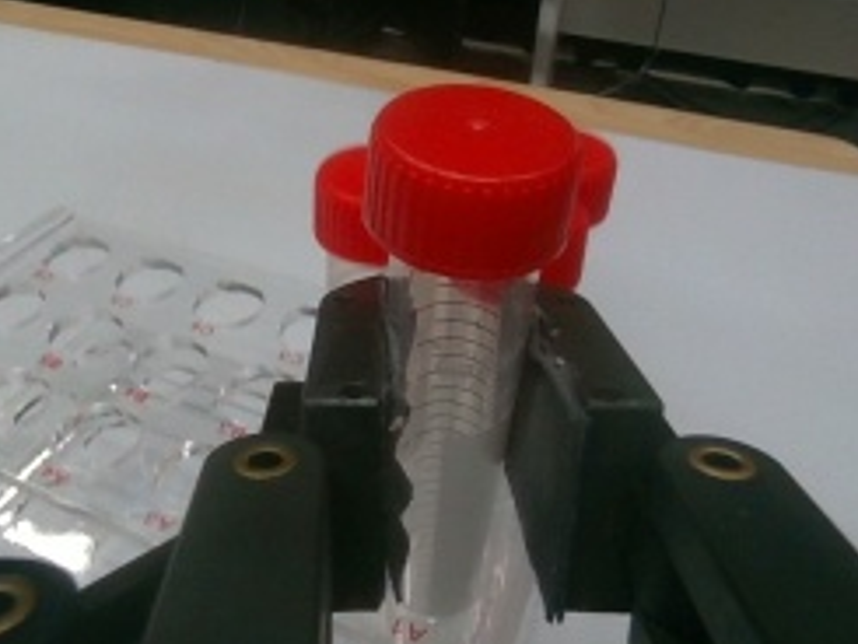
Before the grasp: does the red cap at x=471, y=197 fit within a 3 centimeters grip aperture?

Yes.

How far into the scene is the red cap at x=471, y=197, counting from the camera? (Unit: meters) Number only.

0.067

